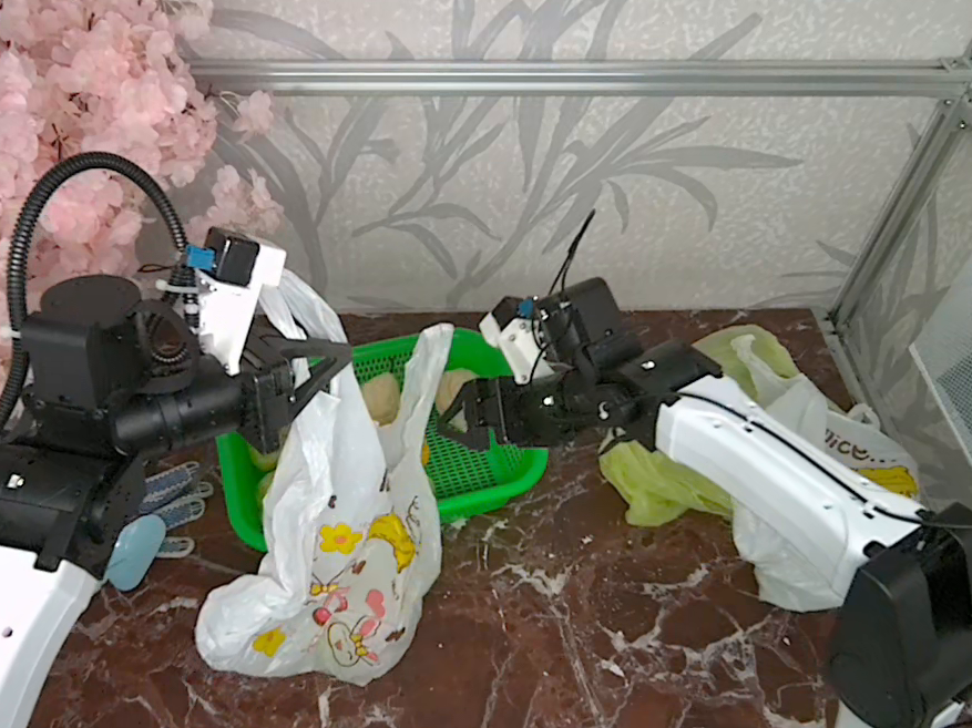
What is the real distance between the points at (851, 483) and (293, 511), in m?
0.41
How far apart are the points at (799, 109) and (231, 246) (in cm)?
82.3
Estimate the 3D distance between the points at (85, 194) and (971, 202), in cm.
101.6
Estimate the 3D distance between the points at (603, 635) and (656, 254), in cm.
57.1
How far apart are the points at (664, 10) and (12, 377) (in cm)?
80.4
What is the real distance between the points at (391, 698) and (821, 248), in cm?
87.4
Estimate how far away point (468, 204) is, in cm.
113.4
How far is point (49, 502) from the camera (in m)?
0.45
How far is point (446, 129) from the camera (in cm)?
104.3
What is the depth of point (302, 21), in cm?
93.4
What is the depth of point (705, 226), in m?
1.16
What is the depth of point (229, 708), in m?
0.86
